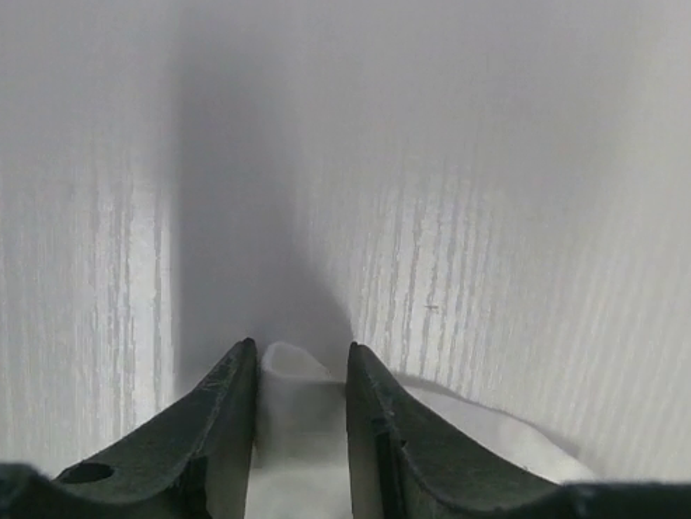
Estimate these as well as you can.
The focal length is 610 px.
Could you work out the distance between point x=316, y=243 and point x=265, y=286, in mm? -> around 16 millimetres
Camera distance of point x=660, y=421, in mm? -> around 171 millimetres
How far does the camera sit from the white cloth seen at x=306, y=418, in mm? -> around 152 millimetres
